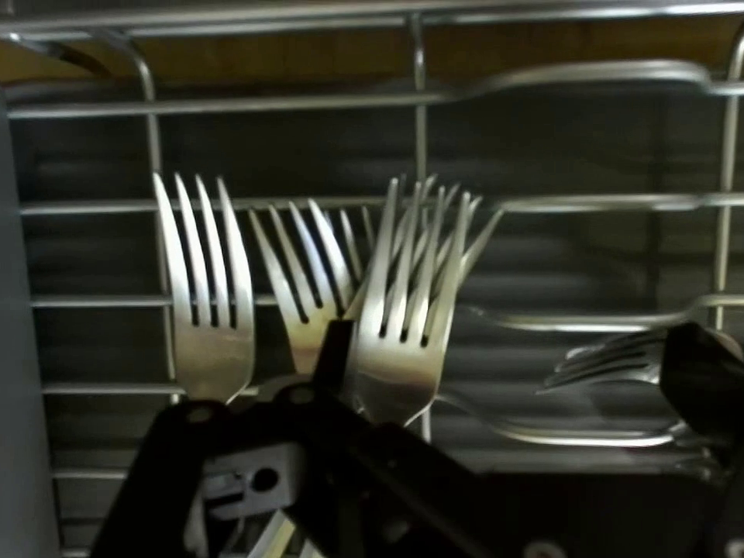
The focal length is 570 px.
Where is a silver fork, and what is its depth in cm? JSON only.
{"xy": [213, 335], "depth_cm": 19.0}
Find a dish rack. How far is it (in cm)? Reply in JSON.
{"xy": [651, 163], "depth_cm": 18.7}
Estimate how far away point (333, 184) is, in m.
0.192
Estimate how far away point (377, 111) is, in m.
0.186
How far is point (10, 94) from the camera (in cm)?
18.5
